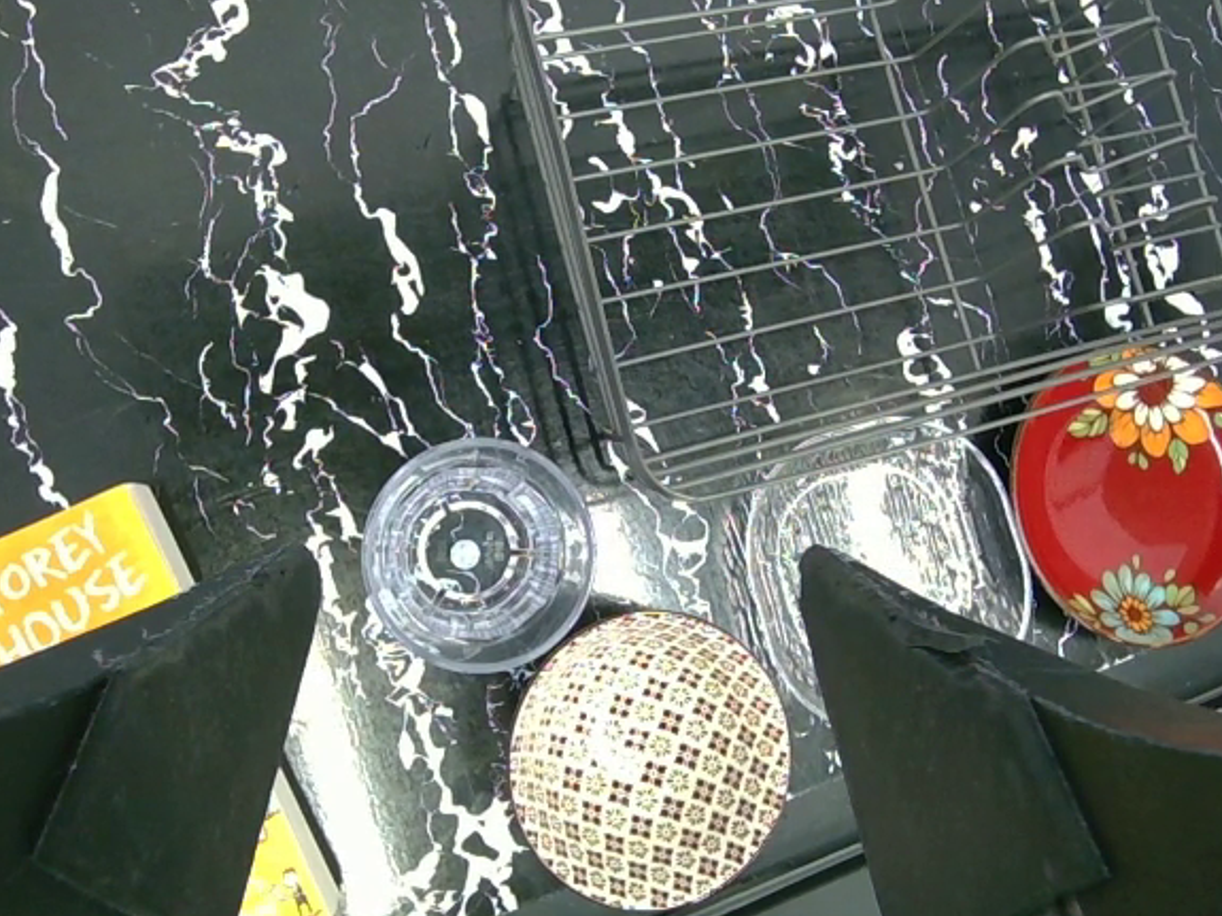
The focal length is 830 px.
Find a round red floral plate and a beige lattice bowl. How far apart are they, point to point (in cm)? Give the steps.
Round red floral plate: at (1133, 475), depth ≈ 44.3 cm
Beige lattice bowl: at (651, 744), depth ≈ 31.5 cm
Gap in the image plane ≈ 29.0 cm
Depth gap = 44.3 - 31.5 = 12.8 cm
Total distance = sqrt(gap in the image plane^2 + depth gap^2) = sqrt(29.0^2 + 12.8^2) = 31.7 cm
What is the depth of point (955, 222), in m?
0.447
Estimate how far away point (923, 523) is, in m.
0.424
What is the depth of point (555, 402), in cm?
39.7
